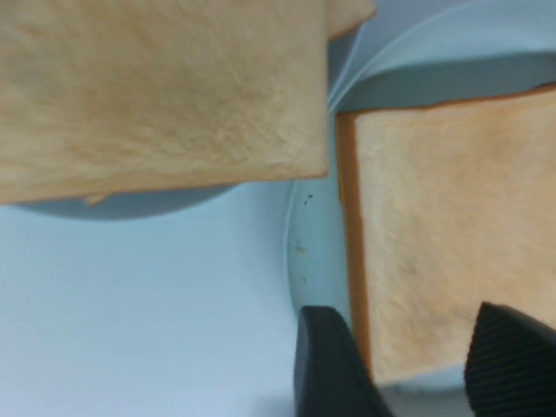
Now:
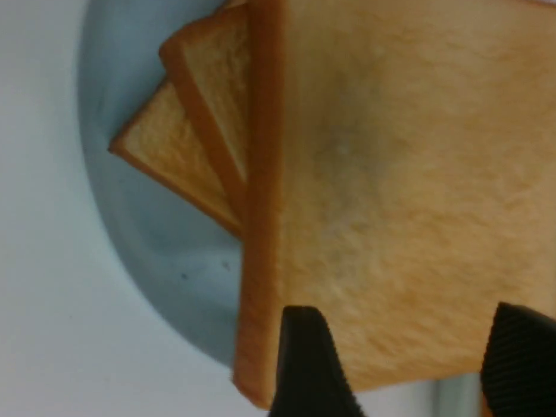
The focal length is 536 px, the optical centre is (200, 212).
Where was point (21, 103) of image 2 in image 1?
out of view
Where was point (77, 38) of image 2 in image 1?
out of view
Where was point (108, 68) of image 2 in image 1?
out of view
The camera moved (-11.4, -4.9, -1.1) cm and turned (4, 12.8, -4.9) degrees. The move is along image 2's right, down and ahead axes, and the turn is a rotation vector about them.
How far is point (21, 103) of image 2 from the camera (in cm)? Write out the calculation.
In image 1: out of view, so can't triangulate
Estimated depth ≈ 15.9 cm
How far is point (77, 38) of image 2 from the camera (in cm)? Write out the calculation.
In image 1: out of view, so can't triangulate
Estimated depth ≈ 16.4 cm
